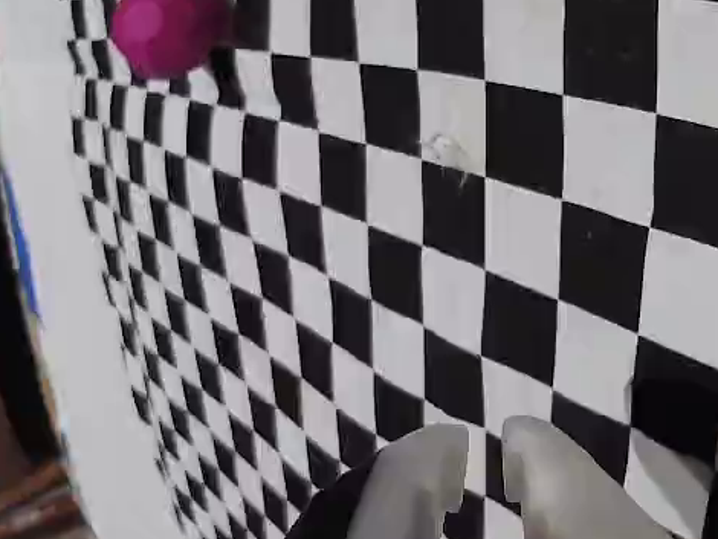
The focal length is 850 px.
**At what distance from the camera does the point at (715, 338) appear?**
12.9 cm.

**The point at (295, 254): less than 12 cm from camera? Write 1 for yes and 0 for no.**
0

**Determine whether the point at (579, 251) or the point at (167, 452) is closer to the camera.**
The point at (579, 251).

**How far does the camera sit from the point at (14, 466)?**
78.7 cm.

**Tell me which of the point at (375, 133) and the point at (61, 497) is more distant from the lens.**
The point at (61, 497).

